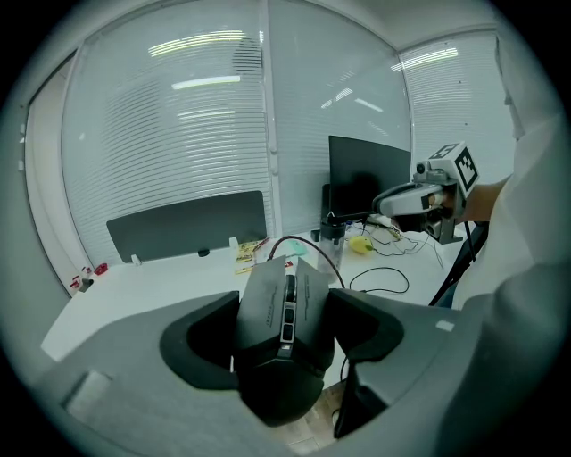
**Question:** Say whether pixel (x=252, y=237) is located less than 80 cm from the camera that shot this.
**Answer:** Yes.

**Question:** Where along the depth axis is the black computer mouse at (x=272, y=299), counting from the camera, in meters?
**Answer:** 0.096 m from the camera.

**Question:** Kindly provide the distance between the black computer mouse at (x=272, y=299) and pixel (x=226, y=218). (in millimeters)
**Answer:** Roughly 536 mm.

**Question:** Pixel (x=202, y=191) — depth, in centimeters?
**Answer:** I'd say 52.2 cm.

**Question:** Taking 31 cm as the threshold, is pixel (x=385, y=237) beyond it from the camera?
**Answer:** Yes.

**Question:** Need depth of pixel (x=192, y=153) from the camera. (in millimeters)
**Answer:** Estimated at 455 mm.

